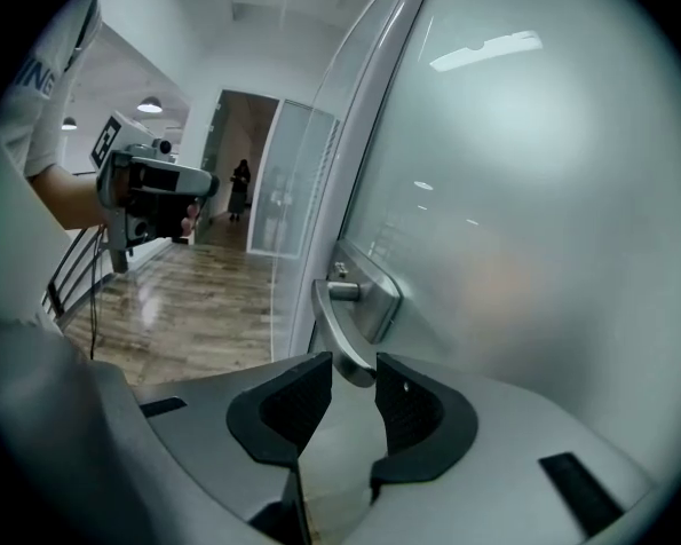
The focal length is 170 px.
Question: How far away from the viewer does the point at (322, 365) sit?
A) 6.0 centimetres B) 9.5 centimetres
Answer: B

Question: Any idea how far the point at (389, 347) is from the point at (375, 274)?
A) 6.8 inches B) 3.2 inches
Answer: B

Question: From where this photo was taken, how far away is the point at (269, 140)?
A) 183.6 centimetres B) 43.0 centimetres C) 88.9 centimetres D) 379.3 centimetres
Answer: A

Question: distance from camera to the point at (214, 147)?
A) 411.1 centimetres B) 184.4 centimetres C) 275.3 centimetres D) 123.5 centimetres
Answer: B

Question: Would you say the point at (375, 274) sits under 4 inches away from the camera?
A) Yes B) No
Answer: B

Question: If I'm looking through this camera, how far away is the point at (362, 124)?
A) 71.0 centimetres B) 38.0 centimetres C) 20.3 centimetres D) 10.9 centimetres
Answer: C

